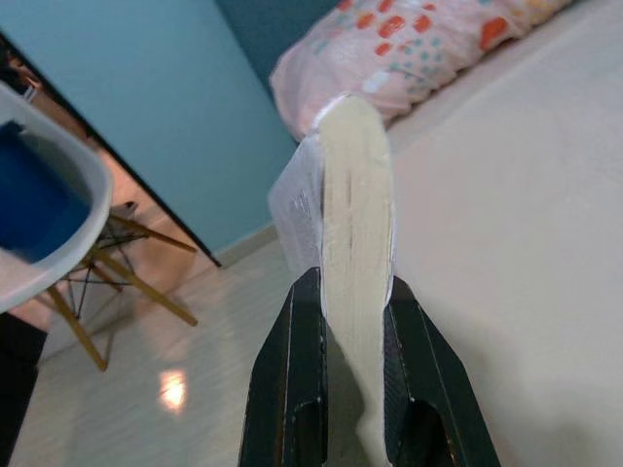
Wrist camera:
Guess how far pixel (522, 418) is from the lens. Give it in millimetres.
354mm
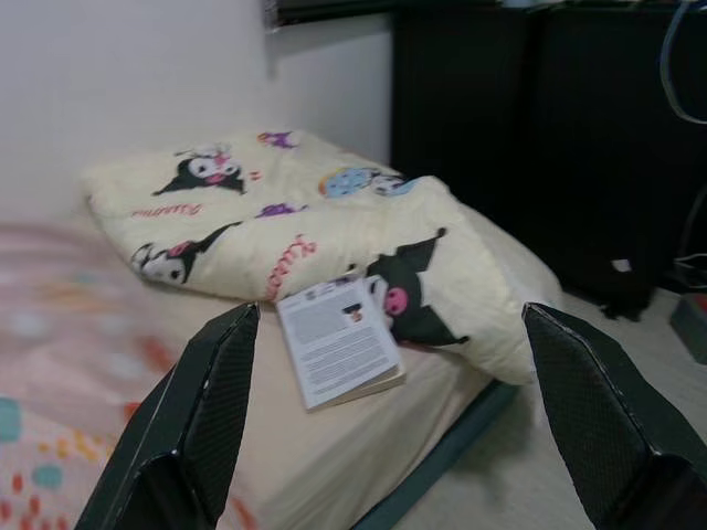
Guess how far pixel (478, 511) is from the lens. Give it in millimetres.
912mm
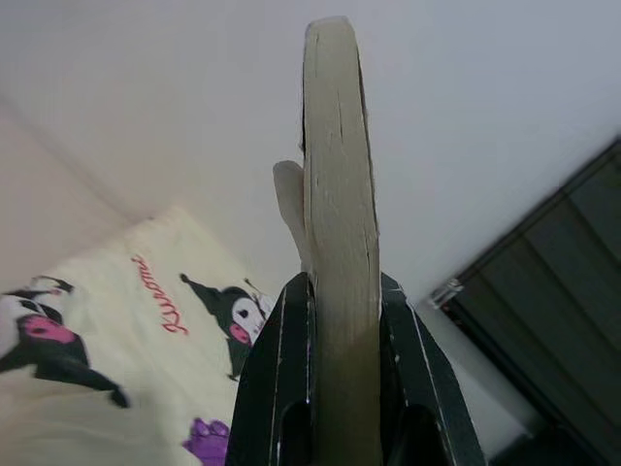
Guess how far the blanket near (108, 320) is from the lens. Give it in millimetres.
467mm
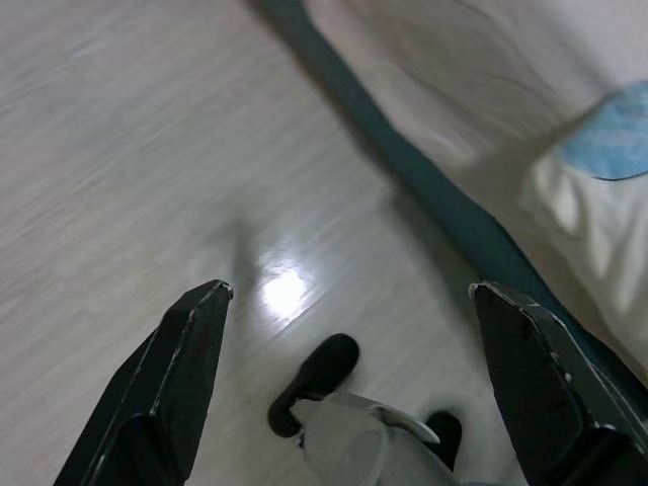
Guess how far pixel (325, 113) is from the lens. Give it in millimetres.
682mm
